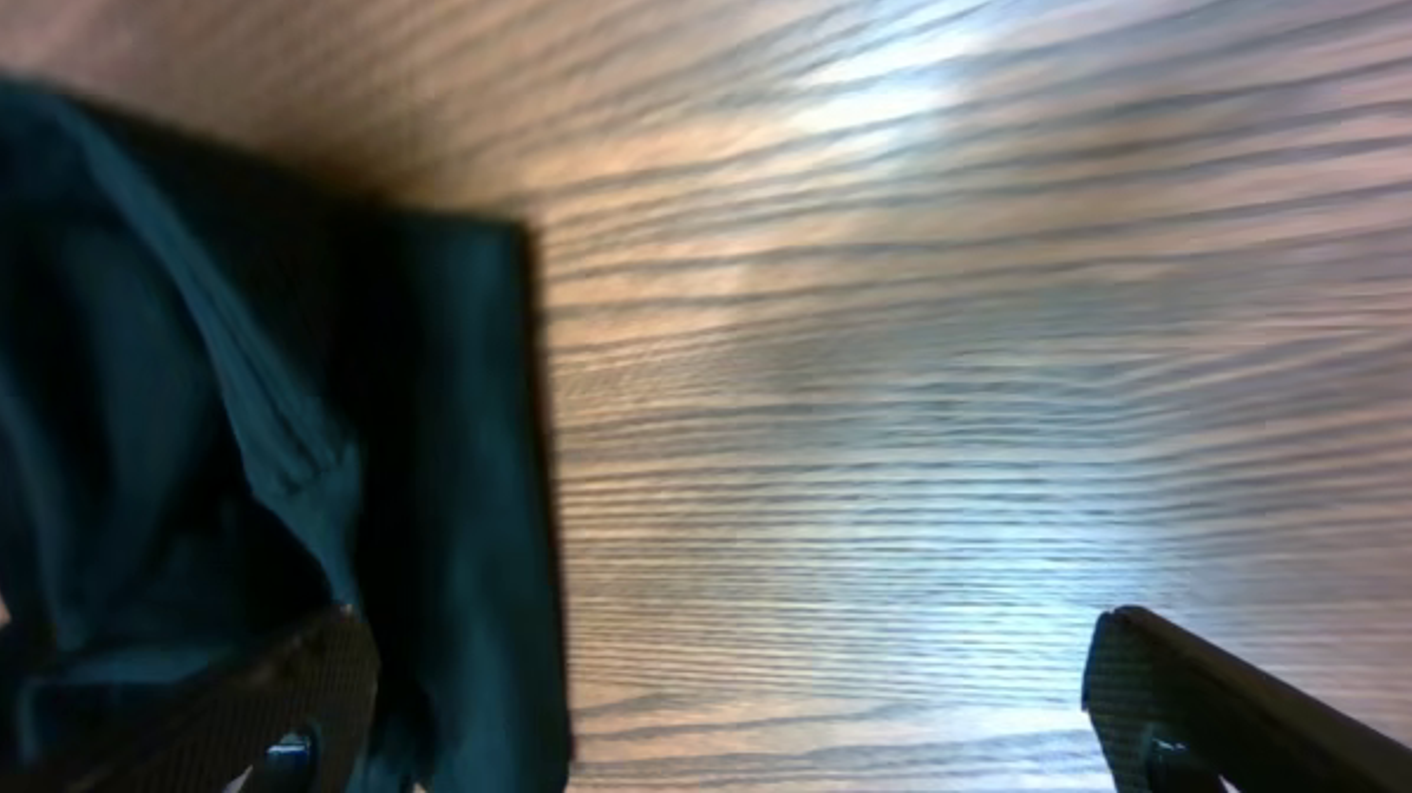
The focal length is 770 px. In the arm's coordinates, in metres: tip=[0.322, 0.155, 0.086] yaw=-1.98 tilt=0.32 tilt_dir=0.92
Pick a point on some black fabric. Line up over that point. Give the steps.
Black fabric: pixel (260, 461)
Going straight down, the gripper lands at: (859, 378)
Gap right in the picture: about -0.119 m
Gap up in the picture: about -0.011 m
Picture right, in the arm's axes = (cos(yaw), sin(yaw)) = (cos(-1.98), sin(-1.98)) = (-0.398, -0.917)
Picture up, in the arm's axes = (-sin(yaw), cos(yaw)) = (0.917, -0.398)
Move = gap right * picture right + gap up * picture up = -0.119 * (-0.398, -0.917) + (-0.011) * (0.917, -0.398) = (0.037, 0.114) m
Target = tip + move = (0.322, 0.155) + (0.037, 0.114) = (0.359, 0.269) m
Length of the move = sqrt(0.037^2 + 0.114^2) = 0.120 m
Lined up already (within 0.02 m)? 0.120 >= 0.02, so no
